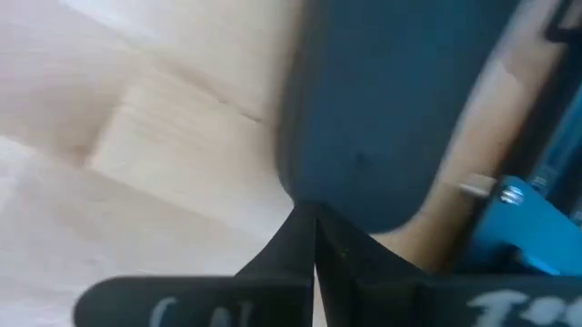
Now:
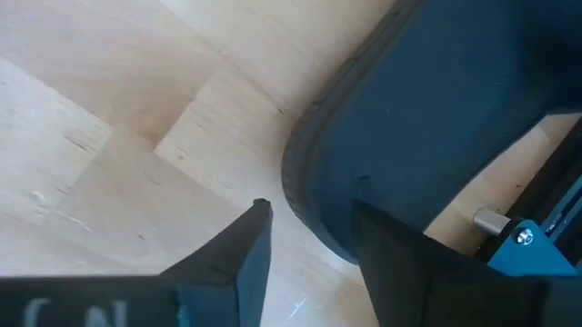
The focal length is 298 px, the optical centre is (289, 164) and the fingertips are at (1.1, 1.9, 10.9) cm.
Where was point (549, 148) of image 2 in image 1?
[525, 96]
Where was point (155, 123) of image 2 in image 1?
[80, 135]
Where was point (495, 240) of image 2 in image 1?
[483, 202]
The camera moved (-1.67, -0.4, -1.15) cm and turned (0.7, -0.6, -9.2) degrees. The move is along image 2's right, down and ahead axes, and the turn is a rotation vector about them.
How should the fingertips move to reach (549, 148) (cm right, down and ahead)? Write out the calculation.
Same point in image 1: (525, 96)
Lens distortion: small
Without the rotation = (525, 96) rotated by (-0.7, 0.6, 9.2) degrees = (537, 138)
Disparity in x = 537 - 549 = -12 px
Pixels from centre = 537 - 289 = 248 px
Depth = (focal length × move right - pixels from centre × move ahead) / disparity = (298 × (-1.67) - 248 × (-1.15)) / (-12) = (-497.66 - (-285.2)) / (-12) = -212.46 / (-12) = 17.7 cm
Right of the camera ≈ 15.7 cm
Down from the camera ≈ -1.0 cm
Offset = (right, down, depth) - fingertips = (15.7, -1.0, 17.7) - (1.1, 1.9, 10.9) = (14.6, -2.9, 6.8) cm
If I closed now, would that point be between the fingertips? no
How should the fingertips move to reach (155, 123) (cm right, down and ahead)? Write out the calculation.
Same point in image 1: (80, 135)
Lens distortion: small
Without the rotation = (80, 135) rotated by (-0.7, 0.6, 9.2) degrees = (92, 106)
Disparity in x = 92 - 155 = -63 px
Pixels from centre = 92 - 289 = -197 px
Depth = (focal length × move right - pixels from centre × move ahead) / disparity = (298 × (-1.67) - (-197) × (-1.15)) / (-63) = (-497.66 - 226.55) / (-63) = -724.21 / (-63) = 11.5 cm
Right of the camera = (x - centre x) × depth / focal length = (155 - 289) × 11.5 / 298 = -5.2 cm
Down from the camera = (y - centre y) × depth / focal length = (123 - 164) × 11.5 / 298 = -1.6 cm
Offset = (right, down, depth) - fingertips = (-5.2, -1.6, 11.5) - (1.1, 1.9, 10.9) = (-6.3, -3.5, 0.6) cm
If I closed now, would that point be between the fingertips? no
